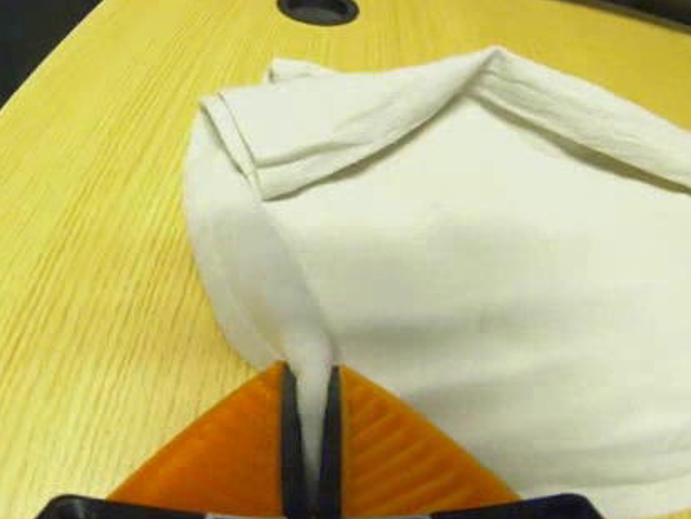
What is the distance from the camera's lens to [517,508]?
0.266 feet

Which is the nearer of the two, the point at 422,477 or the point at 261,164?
the point at 422,477

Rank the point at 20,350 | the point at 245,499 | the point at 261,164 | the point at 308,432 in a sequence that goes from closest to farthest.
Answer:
1. the point at 245,499
2. the point at 308,432
3. the point at 20,350
4. the point at 261,164

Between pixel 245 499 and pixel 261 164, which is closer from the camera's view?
pixel 245 499

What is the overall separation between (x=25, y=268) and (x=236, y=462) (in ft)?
0.404

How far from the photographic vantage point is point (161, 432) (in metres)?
0.152

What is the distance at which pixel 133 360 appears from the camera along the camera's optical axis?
6.43 inches

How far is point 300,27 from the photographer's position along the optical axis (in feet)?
0.953

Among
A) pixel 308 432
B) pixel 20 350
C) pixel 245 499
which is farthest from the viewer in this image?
pixel 20 350

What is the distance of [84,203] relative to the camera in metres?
0.195

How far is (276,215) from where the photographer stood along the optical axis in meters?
0.194

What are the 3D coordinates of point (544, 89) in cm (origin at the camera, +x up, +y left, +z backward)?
(8.3, -9.2, -21.9)

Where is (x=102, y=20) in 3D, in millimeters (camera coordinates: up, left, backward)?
(157, 148, -268)

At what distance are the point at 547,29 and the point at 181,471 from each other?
1.248ft

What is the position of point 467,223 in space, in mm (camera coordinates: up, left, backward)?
(15, -47, -203)

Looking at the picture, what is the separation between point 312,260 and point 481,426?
3.34 inches

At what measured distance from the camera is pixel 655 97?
1.000ft

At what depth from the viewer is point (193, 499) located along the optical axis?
3.57 inches

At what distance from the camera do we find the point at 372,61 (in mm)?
281

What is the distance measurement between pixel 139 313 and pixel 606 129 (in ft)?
0.705

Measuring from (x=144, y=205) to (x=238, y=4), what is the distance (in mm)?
188

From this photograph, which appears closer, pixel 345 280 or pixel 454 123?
pixel 345 280

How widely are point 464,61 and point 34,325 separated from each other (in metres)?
0.211
